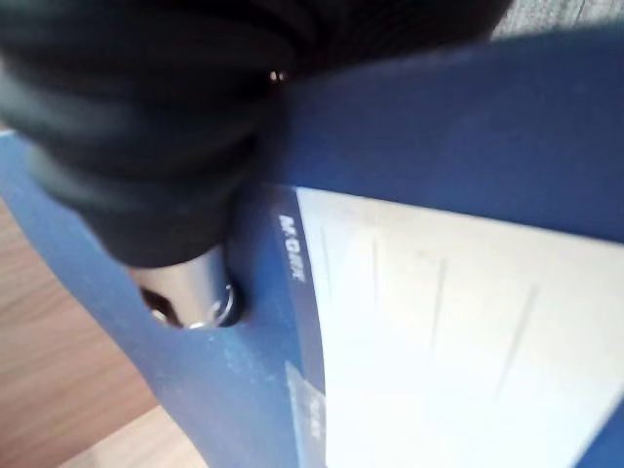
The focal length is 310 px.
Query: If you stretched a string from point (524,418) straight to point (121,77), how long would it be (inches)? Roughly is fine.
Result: around 4in
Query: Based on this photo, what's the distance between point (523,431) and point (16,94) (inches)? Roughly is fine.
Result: around 4in
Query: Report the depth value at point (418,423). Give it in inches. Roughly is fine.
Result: around 3in
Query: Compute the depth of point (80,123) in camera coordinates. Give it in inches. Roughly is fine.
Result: around 2in
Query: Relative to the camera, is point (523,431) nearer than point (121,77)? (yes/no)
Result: no
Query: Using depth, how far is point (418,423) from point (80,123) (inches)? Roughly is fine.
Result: around 4in
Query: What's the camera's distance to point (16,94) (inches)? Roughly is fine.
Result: around 2in
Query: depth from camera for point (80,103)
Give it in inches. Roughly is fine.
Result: around 2in
